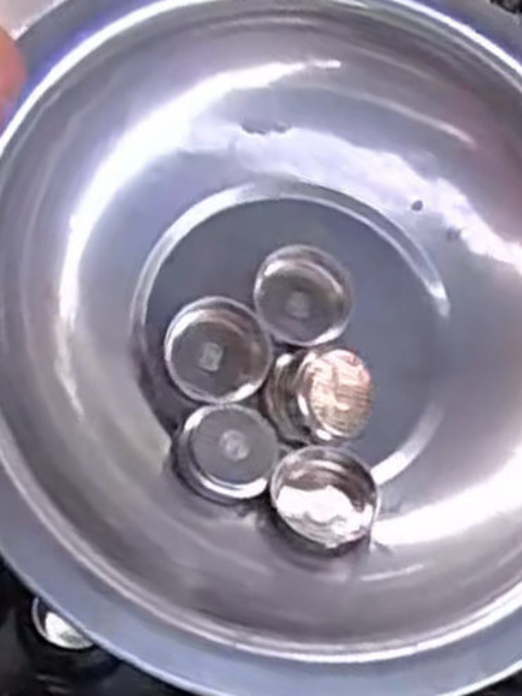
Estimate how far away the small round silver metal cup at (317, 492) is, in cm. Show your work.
Edge pixels: (268, 498), (377, 498)
True span ≈ 4.5 cm
Span in pixels = 377 − 268 = 109 px
Focal length ≈ 1100 px
Distance = focal length × true span ÷ span in pixels = 1100 × 4.5 ÷ 109 = 45.4 cm
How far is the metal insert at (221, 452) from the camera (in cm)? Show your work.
Edge pixels: (174, 452), (279, 452)
True span ≈ 4.3 cm
Span in pixels = 279 − 174 = 105 px
Distance = focal length × true span ÷ span in pixels = 1100 × 4.3 ÷ 105 = 45.0 cm
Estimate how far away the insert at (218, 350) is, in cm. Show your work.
Edge pixels: (163, 350), (273, 350)
True span ≈ 4.7 cm
Span in pixels = 273 − 163 = 110 px
Distance = focal length × true span ÷ span in pixels = 1100 × 4.7 ÷ 110 = 47.0 cm
